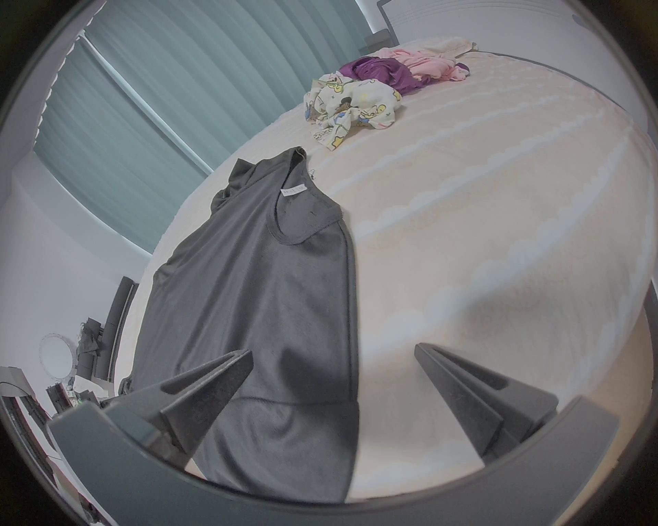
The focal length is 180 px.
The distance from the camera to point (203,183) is 1031 mm.
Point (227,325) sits 142 mm from the camera.
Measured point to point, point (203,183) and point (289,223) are 1303 mm apart.
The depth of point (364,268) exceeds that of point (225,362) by 50 mm.
